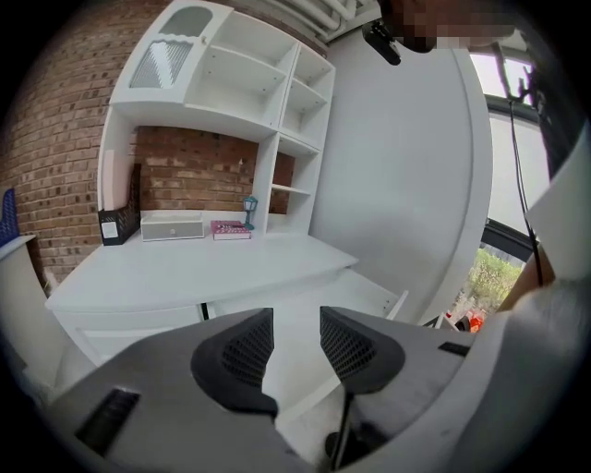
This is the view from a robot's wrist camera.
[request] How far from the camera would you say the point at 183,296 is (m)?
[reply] 0.225 m
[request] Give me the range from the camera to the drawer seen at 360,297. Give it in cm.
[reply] 48.7 cm
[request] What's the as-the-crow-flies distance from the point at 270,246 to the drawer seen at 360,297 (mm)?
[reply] 417 mm
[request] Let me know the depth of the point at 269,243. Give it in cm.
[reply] 60.2 cm
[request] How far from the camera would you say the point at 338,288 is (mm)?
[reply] 528 mm
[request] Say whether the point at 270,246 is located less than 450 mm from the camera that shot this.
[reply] no
